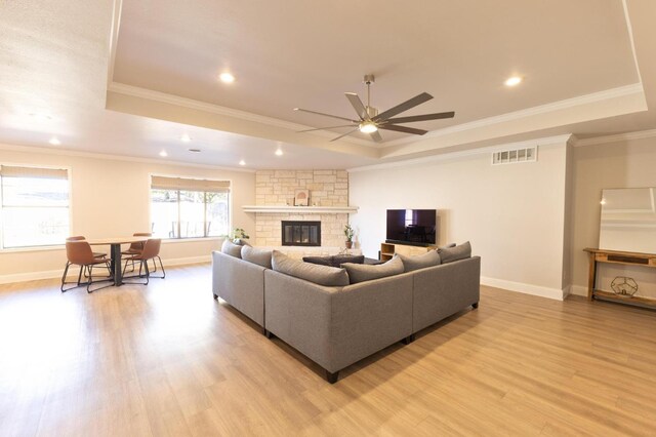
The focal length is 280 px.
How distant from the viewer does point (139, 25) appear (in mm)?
2240

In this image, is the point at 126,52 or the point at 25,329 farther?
the point at 25,329

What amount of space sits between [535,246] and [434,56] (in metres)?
3.65

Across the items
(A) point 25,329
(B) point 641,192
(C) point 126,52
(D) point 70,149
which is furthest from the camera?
(D) point 70,149

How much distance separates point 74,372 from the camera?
2383 mm

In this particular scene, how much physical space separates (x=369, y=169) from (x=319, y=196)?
5.21 ft

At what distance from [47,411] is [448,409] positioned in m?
2.75

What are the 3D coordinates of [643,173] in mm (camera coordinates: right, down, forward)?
(4620, -654, 4148)

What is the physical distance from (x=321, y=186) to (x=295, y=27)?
18.7 feet

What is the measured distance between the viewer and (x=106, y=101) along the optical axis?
313cm

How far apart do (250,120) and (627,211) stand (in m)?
5.83

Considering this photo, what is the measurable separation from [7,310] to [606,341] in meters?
7.30

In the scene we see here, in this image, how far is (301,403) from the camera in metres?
2.04

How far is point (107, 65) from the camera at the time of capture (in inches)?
91.3

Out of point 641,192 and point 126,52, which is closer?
point 126,52

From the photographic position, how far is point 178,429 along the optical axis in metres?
1.78

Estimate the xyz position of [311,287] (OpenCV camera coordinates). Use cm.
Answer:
(-15, 60, 245)

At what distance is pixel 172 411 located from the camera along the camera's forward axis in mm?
1932

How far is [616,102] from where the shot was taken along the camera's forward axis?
343cm

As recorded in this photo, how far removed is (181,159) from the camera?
21.5 feet

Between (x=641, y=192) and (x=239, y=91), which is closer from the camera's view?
(x=239, y=91)

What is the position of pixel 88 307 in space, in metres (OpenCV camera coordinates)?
(-3.34, 1.24, 3.95)

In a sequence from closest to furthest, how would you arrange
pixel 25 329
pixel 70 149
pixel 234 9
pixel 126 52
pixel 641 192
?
pixel 234 9, pixel 126 52, pixel 25 329, pixel 641 192, pixel 70 149
